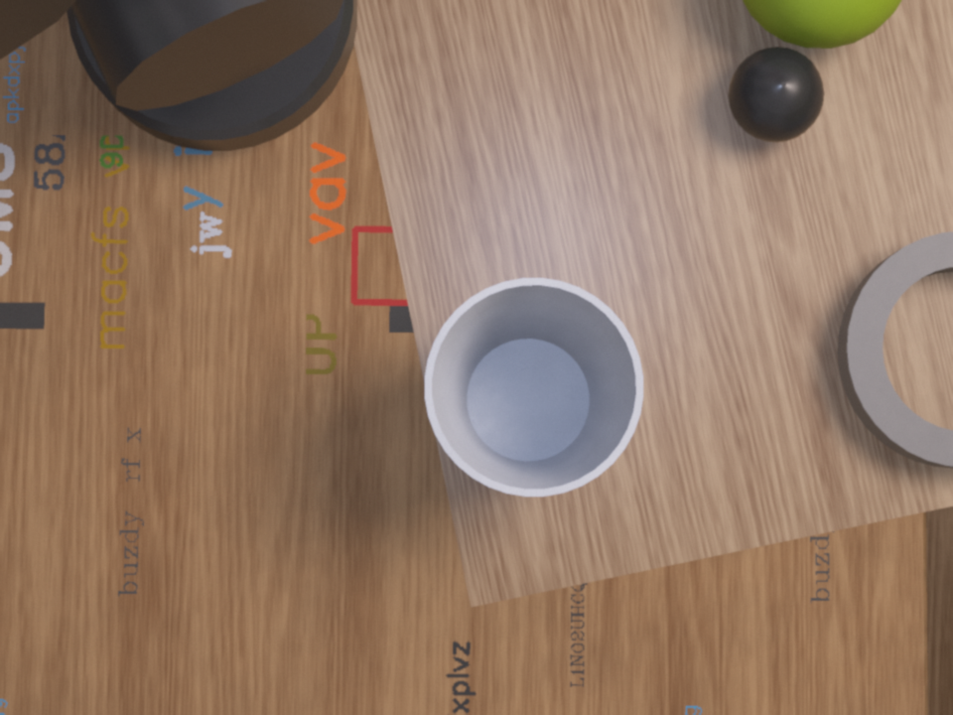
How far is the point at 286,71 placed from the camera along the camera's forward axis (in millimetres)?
863

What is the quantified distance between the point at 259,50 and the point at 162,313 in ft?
0.536

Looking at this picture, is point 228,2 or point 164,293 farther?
point 164,293

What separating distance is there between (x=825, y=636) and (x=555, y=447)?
153 mm

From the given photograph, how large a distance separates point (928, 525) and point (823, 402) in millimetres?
923

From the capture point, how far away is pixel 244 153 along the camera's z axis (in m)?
0.896

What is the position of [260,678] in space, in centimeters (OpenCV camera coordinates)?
(-10.0, 14.9, 87.8)

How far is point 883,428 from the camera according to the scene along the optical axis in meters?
0.861

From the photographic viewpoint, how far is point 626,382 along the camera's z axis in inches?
31.38

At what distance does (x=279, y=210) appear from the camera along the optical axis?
0.894 metres

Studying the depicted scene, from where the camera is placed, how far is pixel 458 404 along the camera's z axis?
2.797 ft

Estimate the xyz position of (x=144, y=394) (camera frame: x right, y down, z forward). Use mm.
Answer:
(-156, 18, 888)

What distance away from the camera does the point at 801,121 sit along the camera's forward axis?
0.861 m

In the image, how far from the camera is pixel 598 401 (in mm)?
861

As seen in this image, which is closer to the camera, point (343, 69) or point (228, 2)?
point (228, 2)

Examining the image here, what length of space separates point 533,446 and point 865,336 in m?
0.161

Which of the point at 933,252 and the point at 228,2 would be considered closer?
the point at 228,2
